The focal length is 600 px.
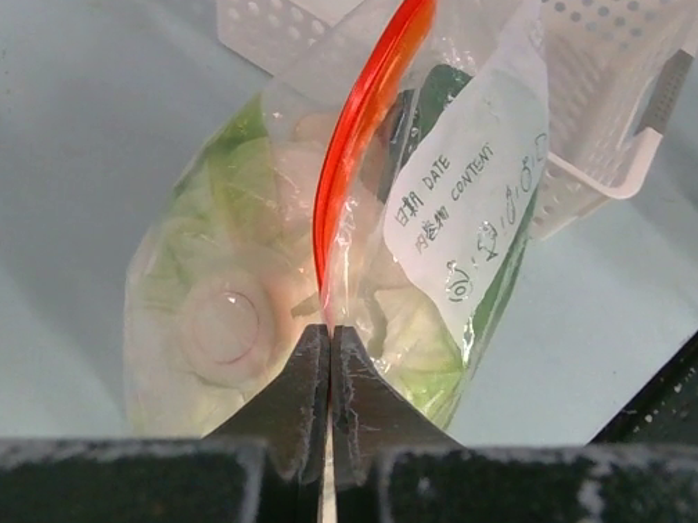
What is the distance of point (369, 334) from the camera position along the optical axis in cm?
15.9

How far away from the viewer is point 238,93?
40.7 cm

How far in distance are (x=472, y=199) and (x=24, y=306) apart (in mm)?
257

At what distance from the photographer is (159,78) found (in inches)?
15.68

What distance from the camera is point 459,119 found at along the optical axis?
194 millimetres

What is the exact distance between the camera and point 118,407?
1.025 ft

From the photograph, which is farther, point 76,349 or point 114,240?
point 114,240

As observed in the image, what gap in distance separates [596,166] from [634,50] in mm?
136

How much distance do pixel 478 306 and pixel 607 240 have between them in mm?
276

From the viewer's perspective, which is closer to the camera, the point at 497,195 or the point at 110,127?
the point at 497,195

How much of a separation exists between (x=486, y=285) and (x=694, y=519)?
6.60 inches

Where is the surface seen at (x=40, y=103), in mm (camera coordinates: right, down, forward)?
(-195, -100, 372)

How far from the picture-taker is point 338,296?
0.510 ft

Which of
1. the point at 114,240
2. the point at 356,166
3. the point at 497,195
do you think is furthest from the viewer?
the point at 114,240

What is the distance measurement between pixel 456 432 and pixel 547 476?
1.087 ft

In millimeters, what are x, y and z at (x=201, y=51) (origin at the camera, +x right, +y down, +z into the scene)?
(-103, -146, 414)

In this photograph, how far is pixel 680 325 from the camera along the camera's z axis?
0.413 meters

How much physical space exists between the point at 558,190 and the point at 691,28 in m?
0.169

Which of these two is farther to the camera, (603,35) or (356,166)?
(603,35)

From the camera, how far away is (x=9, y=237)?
33.5cm

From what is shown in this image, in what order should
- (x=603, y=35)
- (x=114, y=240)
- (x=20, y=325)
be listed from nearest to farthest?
1. (x=20, y=325)
2. (x=114, y=240)
3. (x=603, y=35)

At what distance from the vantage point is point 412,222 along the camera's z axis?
6.97 inches

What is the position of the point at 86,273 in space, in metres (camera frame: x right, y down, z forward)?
(-0.150, 0.007, 0.336)
